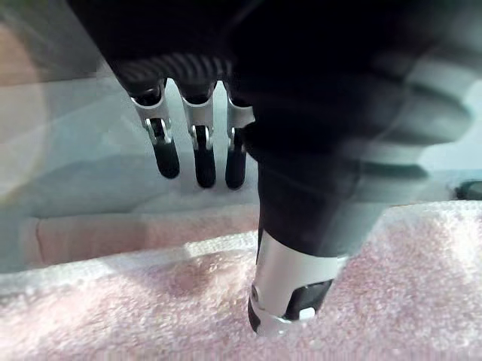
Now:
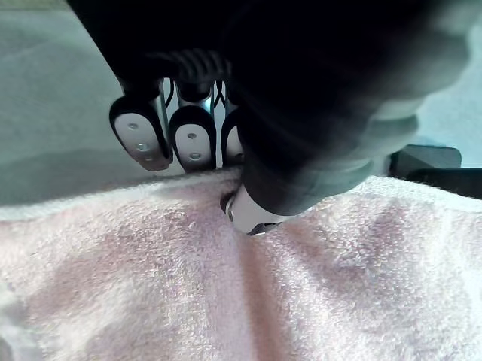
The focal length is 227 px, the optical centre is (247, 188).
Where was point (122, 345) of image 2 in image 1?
out of view
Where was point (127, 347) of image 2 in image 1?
out of view
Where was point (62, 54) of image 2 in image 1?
[95, 123]
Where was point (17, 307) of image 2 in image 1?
out of view
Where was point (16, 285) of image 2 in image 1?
out of view
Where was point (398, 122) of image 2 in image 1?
on the gripper
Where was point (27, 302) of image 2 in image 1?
out of view
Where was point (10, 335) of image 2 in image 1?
out of view
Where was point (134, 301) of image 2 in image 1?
out of view
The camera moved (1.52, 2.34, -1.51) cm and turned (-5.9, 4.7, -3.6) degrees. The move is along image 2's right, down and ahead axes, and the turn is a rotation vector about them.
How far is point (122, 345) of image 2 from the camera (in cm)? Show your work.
In image 1: out of view, so can't triangulate
Depth ~ 12.0 cm
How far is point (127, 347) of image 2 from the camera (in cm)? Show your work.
In image 1: out of view, so can't triangulate
Depth ~ 11.9 cm
